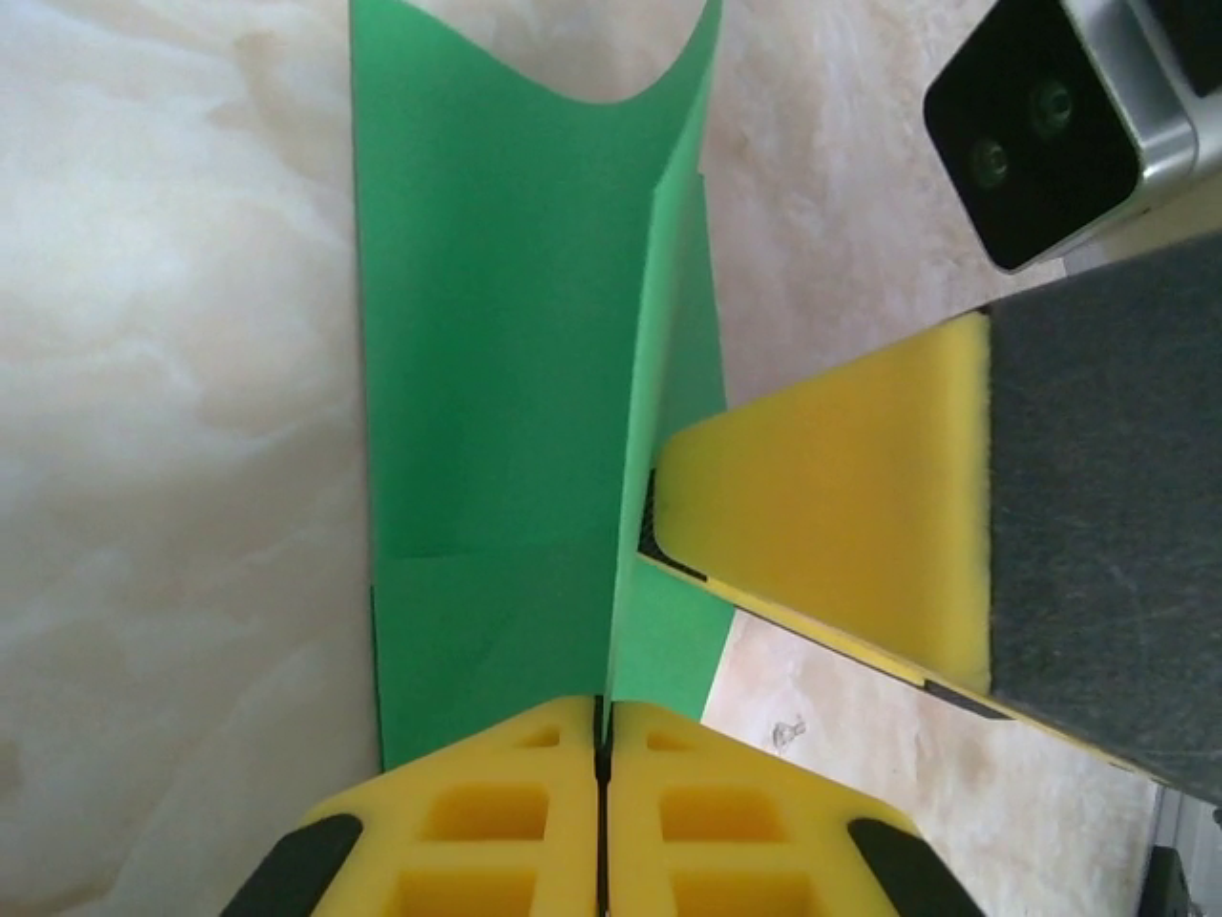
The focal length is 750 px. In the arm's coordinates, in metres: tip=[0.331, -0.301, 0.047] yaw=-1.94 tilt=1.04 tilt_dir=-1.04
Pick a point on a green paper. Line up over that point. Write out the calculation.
Green paper: pixel (524, 247)
Spot straight below the gripper: (473, 729)
Error right in the picture: about 0.006 m
Error up in the picture: about 0.084 m
Picture right, in the arm's axes = (cos(yaw), sin(yaw)) = (cos(-1.94), sin(-1.94)) = (-0.361, -0.933)
Picture up, in the arm's axes = (-sin(yaw), cos(yaw)) = (0.933, -0.361)
Move = error right * picture right + error up * picture up = 0.006 * (-0.361, -0.933) + 0.084 * (0.933, -0.361) = (0.076, -0.036) m
Target = tip + move = (0.331, -0.301) + (0.076, -0.036) = (0.407, -0.337) m
Length of the move = sqrt(0.076^2 + (-0.036)^2) = 0.084 m
Lined up to begin with (within 0.02 m)? 0.084 >= 0.02, so no
